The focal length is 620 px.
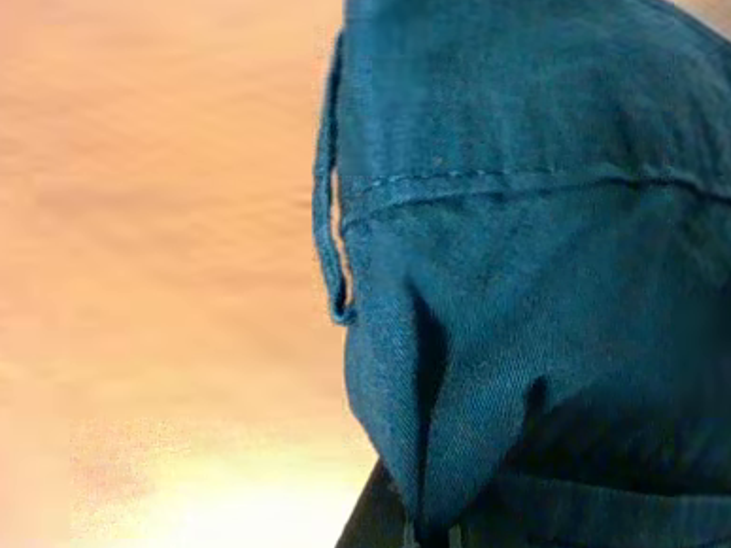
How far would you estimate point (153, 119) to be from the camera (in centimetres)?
23.7

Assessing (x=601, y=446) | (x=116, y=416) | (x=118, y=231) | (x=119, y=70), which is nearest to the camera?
(x=601, y=446)

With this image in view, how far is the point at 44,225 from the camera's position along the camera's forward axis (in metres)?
0.232

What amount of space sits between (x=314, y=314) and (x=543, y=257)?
78mm

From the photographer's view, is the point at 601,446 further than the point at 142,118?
No

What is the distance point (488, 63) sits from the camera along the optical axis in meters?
0.227

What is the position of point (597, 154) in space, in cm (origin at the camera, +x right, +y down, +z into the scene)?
(8.2, -4.2, 20.8)

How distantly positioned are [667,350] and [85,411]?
7.41 inches

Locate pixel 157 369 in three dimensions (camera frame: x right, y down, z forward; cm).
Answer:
(-6.7, 3.1, 20.8)

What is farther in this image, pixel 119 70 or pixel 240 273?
pixel 119 70

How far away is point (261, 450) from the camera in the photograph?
0.194 metres

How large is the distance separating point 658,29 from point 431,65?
0.088 meters

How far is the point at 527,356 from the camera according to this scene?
190 millimetres

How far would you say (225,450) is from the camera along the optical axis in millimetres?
196

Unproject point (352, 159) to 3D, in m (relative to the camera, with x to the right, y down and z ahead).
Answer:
(-0.004, -0.040, 0.215)

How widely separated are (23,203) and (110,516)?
0.118 m

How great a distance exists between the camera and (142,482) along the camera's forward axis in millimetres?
198

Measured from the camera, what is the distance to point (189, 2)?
251mm

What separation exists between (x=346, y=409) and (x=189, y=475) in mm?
52

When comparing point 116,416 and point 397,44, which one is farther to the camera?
point 397,44

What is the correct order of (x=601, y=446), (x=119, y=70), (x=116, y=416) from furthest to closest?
(x=119, y=70) > (x=116, y=416) > (x=601, y=446)

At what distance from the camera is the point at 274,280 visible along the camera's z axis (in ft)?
0.687
